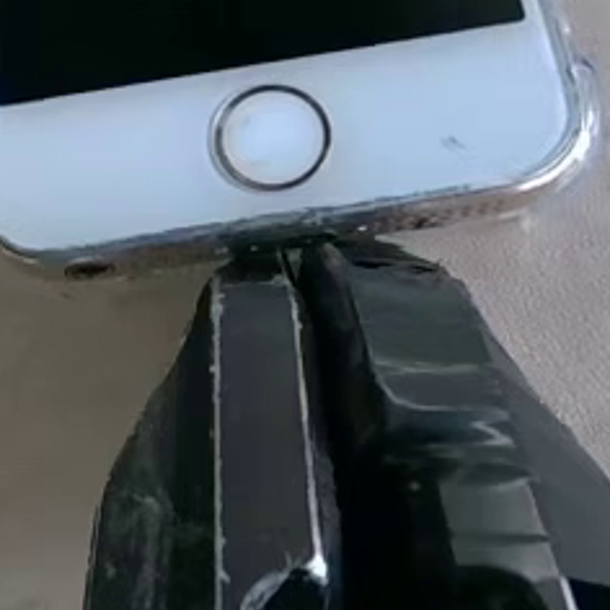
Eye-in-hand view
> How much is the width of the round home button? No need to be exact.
1 cm
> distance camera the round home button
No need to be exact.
10 cm
